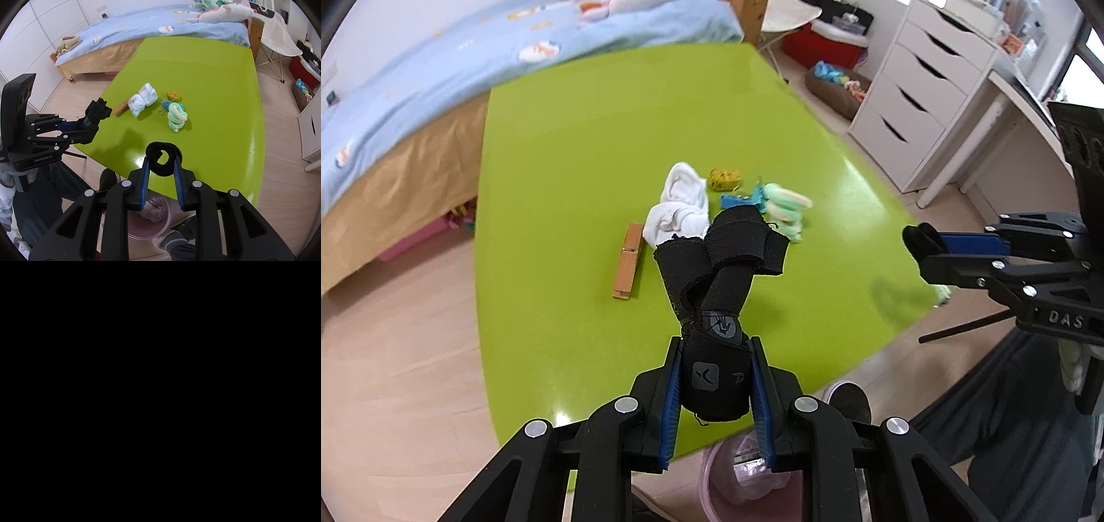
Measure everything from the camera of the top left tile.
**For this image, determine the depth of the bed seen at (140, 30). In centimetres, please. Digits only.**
50.9

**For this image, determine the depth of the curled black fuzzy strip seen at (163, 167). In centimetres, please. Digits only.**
12.6

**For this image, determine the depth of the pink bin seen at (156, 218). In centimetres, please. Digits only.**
44.6

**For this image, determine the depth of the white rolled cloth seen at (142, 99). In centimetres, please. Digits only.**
24.9

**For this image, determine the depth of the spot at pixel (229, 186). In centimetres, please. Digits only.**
17.1

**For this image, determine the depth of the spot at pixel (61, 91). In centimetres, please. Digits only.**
128.7

